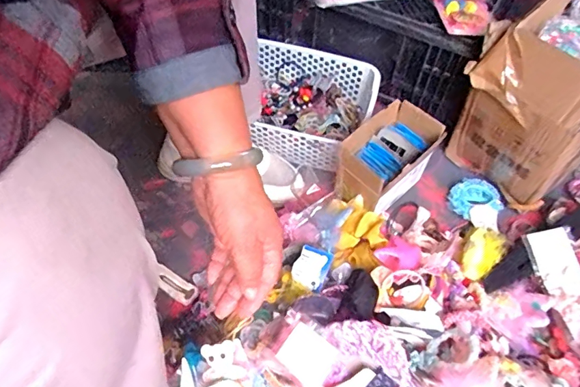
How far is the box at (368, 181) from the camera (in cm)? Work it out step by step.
Edges: (337, 196), (425, 111)
Actual span ~ 18.2 cm
Span in the image = sqrt((425 - 337)**2 + (196 - 111)**2) = 122 px
Focal length ~ 450 px
Distance from the camera = focal length * actual span / span in the image = 450 * 18.2 / 122 = 67.1 cm
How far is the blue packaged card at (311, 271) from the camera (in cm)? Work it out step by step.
Edges: (319, 248), (302, 286)
Actual span ~ 4.7 cm
Span in the image = sqrt((319 - 302)**2 + (286 - 248)**2) = 42 px
Distance from the camera = focal length * actual span / span in the image = 450 * 4.7 / 42 = 50.4 cm
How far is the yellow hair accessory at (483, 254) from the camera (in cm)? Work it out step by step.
Edges: (478, 227), (478, 280)
Actual span ~ 7.4 cm
Span in the image = 280 - 227 = 53 px
Distance from the camera = focal length * actual span / span in the image = 450 * 7.4 / 53 = 62.8 cm
